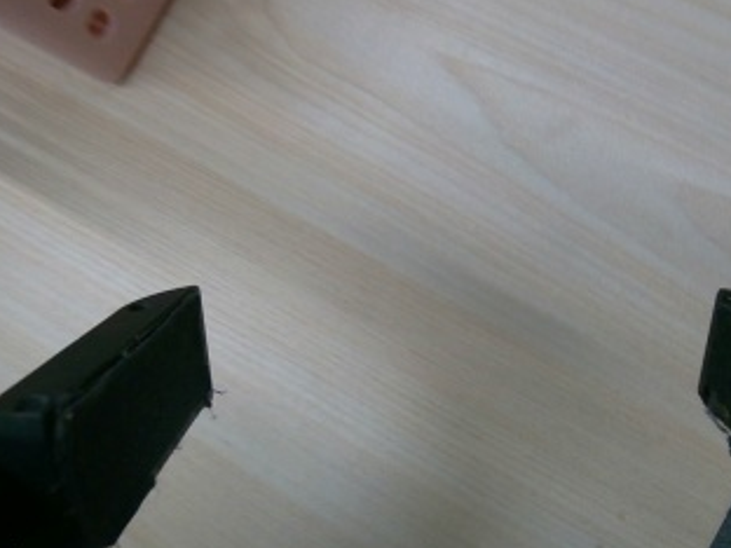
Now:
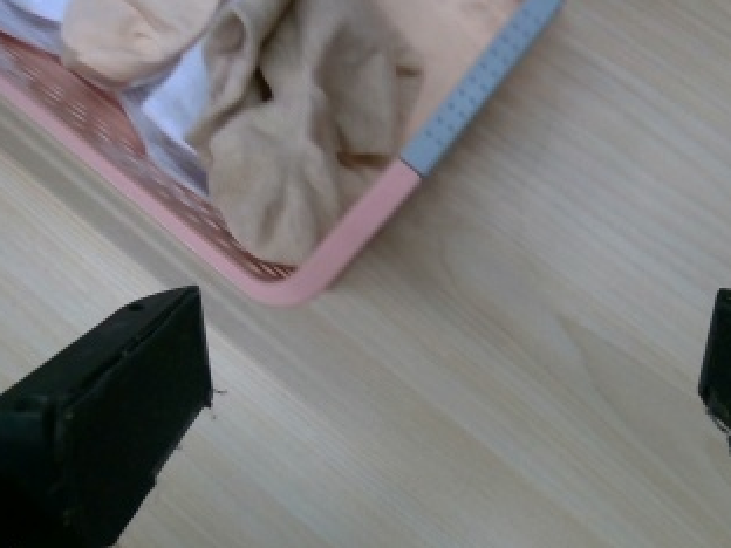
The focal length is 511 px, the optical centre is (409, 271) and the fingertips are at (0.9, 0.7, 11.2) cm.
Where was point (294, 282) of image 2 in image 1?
out of view
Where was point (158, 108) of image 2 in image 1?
out of view
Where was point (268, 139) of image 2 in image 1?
out of view
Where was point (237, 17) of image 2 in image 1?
out of view
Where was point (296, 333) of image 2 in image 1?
[88, 149]
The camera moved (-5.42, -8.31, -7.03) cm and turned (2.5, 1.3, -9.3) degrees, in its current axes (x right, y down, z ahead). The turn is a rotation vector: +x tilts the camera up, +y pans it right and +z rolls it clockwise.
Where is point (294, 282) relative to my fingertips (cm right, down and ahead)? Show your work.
In image 1: out of view, so can't triangulate
Depth ≈ 16.4 cm
Right of the camera = (x - centre x) * depth / focal length = (294 - 409) * 16.4 / 511 = -3.7 cm
Down from the camera = (y - centre y) * depth / focal length = (282 - 271) * 16.4 / 511 = 0.4 cm
From the fingertips = (right, down, depth) - fingertips = (-3.7, 0.4, 16.4) - (0.9, 0.7, 11.2) = (-4.6, -0.3, 5.2) cm
Between the fingers? no
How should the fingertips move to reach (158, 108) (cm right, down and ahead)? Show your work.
In image 1: out of view, so can't triangulate
Depth ≈ 22.0 cm
Right of the camera = (x - centre x) * depth / focal length = (158 - 409) * 22.0 / 511 = -10.8 cm
Down from the camera = (y - centre y) * depth / focal length = (108 - 271) * 22.0 / 511 = -7.0 cm
From the fingertips = (right, down, depth) - fingertips = (-10.8, -7.0, 22.0) - (0.9, 0.7, 11.2) = (-11.7, -7.7, 10.8) cm
Between the fingers? no
